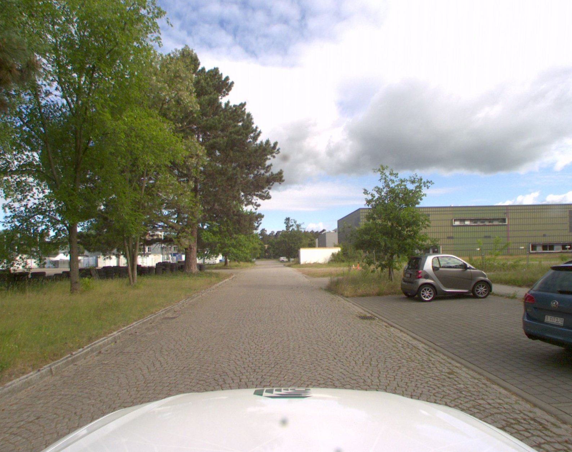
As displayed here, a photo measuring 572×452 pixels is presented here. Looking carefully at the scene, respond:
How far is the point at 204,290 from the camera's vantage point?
16.5 metres

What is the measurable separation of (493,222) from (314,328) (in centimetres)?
7287

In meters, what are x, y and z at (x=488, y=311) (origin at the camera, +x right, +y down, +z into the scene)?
(5.26, 2.21, 9.07)

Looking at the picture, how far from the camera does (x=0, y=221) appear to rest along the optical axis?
14052 millimetres

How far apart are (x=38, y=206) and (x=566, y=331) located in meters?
16.2

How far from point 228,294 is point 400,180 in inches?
360

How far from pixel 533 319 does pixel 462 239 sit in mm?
70270

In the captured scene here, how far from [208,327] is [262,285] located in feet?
37.5

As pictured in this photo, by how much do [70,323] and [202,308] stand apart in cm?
456

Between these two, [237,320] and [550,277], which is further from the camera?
[237,320]

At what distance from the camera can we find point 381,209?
15135 millimetres

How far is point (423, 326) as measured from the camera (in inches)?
301

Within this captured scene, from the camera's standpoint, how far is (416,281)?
37.8 feet

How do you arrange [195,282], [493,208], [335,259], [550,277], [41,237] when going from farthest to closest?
[493,208] → [335,259] → [195,282] → [41,237] → [550,277]

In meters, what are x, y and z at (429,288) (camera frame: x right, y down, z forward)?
(4.74, 2.05, 11.52)

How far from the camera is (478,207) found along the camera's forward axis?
227 ft

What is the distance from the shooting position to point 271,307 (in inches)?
421

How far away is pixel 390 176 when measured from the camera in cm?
1541

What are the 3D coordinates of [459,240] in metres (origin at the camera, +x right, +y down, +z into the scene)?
(33.54, 2.89, 68.34)

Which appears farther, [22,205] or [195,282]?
[195,282]

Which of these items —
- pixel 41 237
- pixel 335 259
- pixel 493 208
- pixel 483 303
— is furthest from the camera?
pixel 493 208

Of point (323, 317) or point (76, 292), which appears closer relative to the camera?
point (323, 317)

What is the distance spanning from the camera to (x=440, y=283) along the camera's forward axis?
11.6m
